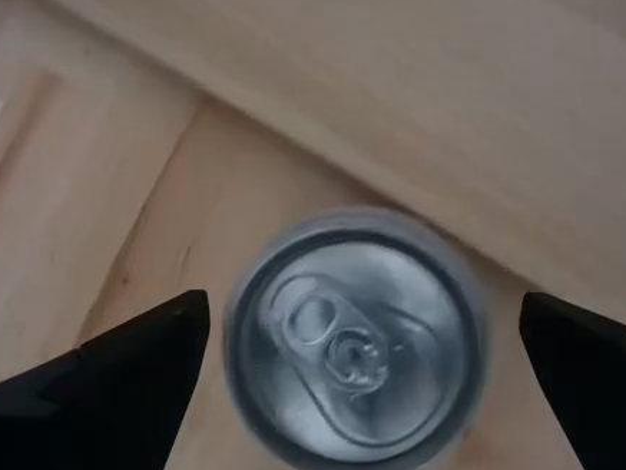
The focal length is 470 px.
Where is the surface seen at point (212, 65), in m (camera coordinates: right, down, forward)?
(-0.038, -0.065, 0.178)

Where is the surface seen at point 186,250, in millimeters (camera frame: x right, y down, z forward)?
(-58, 7, 218)

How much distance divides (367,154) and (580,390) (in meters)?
0.109

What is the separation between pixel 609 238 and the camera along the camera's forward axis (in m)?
0.163

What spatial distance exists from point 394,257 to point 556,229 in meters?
0.105

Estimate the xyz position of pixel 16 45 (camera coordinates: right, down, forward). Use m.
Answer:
(-0.147, -0.094, 0.232)

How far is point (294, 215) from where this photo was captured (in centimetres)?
21.2

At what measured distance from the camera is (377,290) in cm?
8.7

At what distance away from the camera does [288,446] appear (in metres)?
0.087

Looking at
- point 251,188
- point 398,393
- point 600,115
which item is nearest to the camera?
point 398,393

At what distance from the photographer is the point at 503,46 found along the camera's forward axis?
170 millimetres

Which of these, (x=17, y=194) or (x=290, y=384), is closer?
(x=290, y=384)

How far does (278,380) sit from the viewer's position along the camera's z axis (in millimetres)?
88

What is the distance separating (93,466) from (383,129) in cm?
14.0

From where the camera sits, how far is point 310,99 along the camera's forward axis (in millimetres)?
174

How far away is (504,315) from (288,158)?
0.119m

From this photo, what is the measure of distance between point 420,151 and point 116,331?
0.407 feet

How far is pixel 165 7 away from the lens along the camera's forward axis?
0.181 m

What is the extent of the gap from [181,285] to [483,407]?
0.146 m

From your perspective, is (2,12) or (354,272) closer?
(354,272)

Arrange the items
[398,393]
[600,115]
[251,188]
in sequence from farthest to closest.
1. [251,188]
2. [600,115]
3. [398,393]

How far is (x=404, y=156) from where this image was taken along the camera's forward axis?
17.0cm
